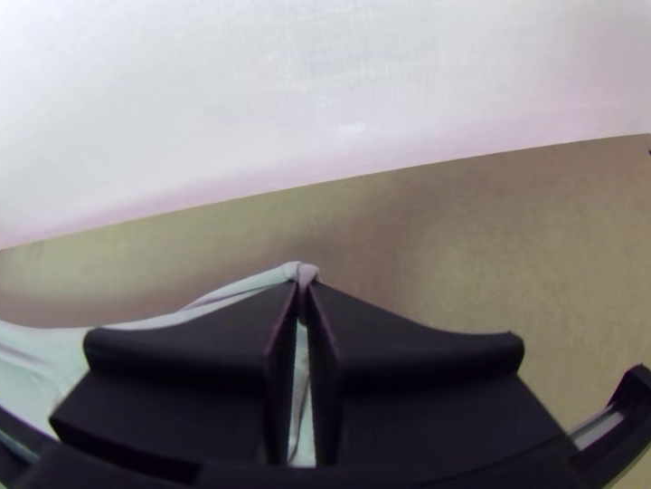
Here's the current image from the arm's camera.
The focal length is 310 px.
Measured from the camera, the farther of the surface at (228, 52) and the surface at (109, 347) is the surface at (228, 52).
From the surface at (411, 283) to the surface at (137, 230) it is 0.192 meters.
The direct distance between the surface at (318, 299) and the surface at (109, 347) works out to 0.055 meters.
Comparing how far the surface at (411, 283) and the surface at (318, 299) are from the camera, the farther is the surface at (411, 283).
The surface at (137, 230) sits 0.202 meters from the camera.
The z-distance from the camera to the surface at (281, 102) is 0.158 meters.
